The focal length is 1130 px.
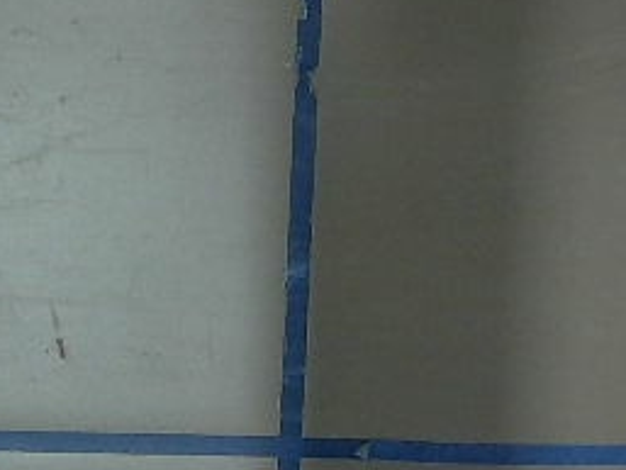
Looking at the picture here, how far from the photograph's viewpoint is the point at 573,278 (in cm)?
50.5

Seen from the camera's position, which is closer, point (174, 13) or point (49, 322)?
point (174, 13)

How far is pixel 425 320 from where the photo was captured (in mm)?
506

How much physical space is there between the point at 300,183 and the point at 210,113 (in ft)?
0.162

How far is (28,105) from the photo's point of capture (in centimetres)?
46.7

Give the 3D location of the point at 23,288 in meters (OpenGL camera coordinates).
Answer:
(-0.126, -0.023, -0.490)

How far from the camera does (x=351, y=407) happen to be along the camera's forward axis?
516 mm

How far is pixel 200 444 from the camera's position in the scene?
1.694ft

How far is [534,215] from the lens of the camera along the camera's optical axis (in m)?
0.495

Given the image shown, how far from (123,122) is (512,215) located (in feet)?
0.564

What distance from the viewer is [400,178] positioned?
1.596 feet

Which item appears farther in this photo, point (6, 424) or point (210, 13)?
point (6, 424)

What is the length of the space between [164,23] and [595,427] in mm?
264

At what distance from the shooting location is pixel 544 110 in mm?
481

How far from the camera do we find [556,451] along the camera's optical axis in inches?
20.80

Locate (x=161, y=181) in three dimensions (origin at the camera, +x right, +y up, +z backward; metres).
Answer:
(-0.065, 0.023, -0.480)

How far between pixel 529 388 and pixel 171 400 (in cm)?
16.0

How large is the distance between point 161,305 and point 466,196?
14.0cm

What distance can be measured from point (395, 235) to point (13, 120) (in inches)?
6.72

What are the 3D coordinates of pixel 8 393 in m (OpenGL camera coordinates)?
(-0.135, -0.070, -0.504)
